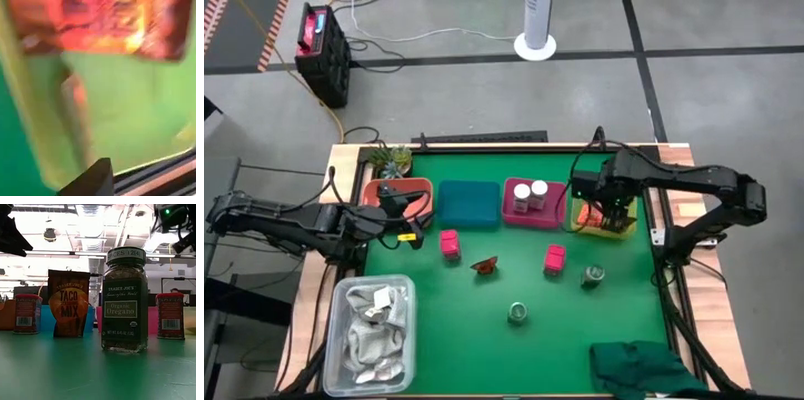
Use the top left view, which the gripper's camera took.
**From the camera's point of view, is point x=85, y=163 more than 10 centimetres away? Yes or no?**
yes

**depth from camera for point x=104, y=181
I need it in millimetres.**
84 millimetres

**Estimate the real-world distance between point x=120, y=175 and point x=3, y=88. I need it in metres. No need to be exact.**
0.15 metres

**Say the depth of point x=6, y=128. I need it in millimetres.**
266 millimetres

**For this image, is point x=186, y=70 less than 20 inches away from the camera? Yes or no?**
yes

